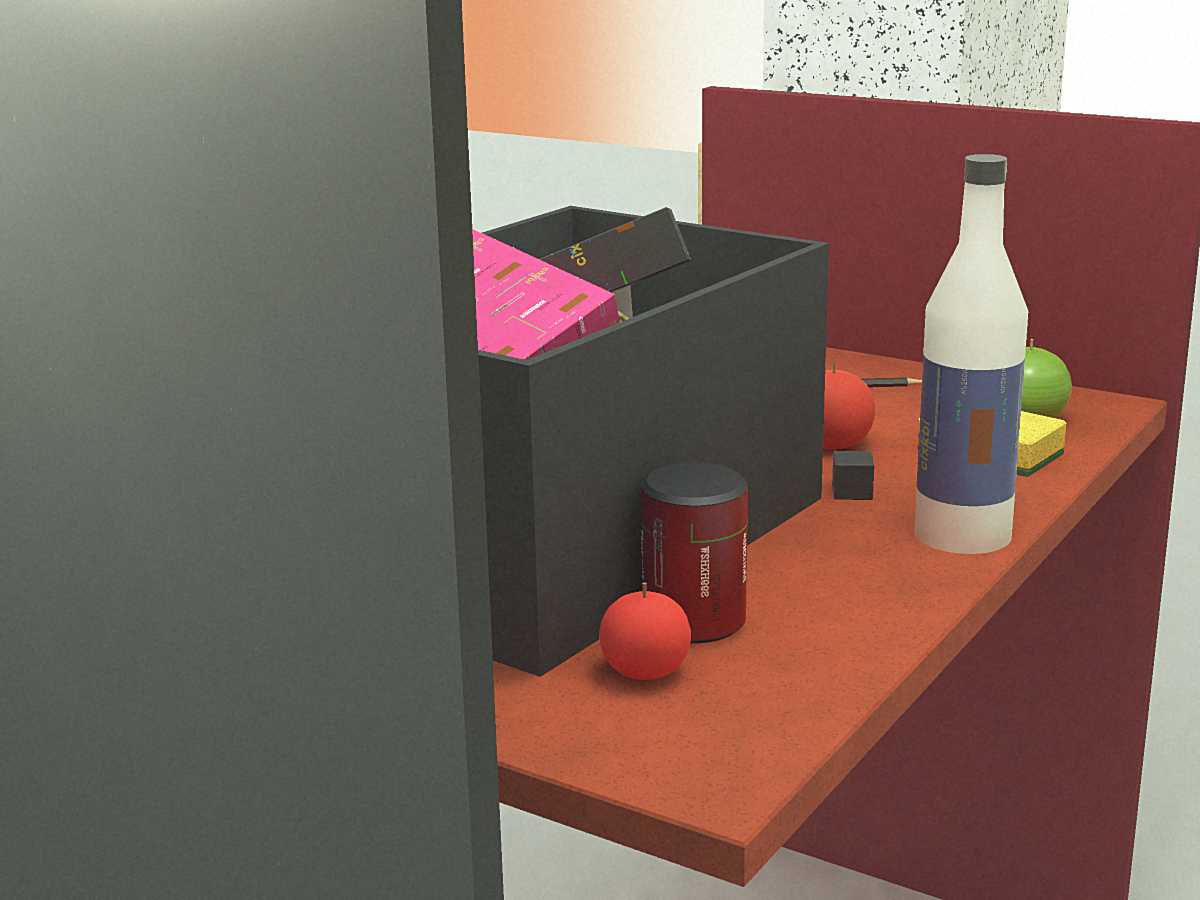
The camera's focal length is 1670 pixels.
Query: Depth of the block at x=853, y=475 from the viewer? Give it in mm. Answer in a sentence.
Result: In this image, the depth of the block at x=853, y=475 is roughly 1398 millimeters.
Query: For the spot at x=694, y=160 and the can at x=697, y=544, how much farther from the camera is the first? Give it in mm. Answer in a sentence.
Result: Taking the can at x=697, y=544 as the reference, the spot at x=694, y=160 is farther away by 5016 millimeters.
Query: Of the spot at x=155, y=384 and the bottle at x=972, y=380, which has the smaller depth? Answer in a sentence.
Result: Out of the spot at x=155, y=384 and the bottle at x=972, y=380, closest to the camera is the spot at x=155, y=384.
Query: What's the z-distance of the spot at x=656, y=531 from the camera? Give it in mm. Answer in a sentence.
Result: From where the picture was taken, the spot at x=656, y=531 is about 1147 millimeters away.
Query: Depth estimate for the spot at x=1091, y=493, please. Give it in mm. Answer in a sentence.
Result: From where the picture was taken, the spot at x=1091, y=493 is about 1444 millimeters away.
